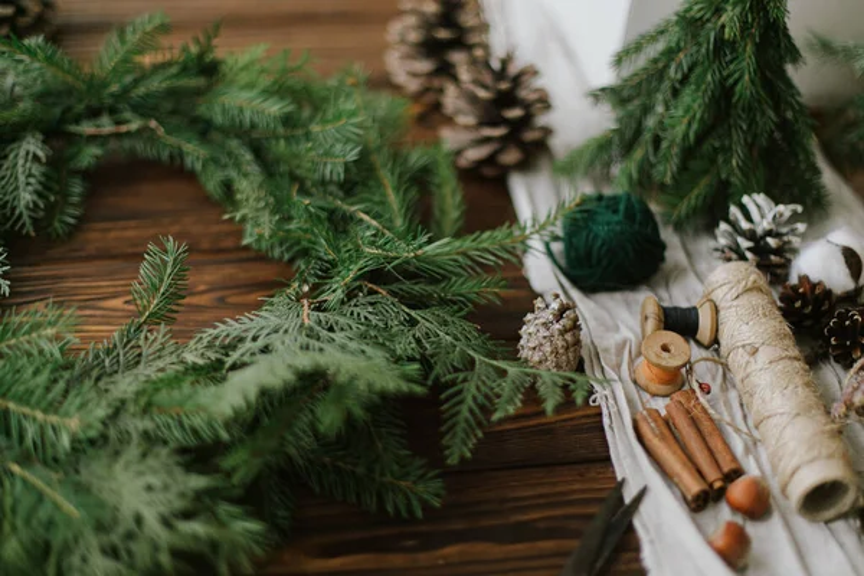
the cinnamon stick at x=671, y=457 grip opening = 1.3 centimeters.
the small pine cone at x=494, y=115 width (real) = 7.1 centimeters.
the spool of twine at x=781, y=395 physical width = 3.4 centimeters.
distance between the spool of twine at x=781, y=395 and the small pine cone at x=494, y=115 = 26.5 centimeters.
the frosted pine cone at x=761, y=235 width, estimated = 4.7 centimeters.
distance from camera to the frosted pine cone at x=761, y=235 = 56.4 centimeters.
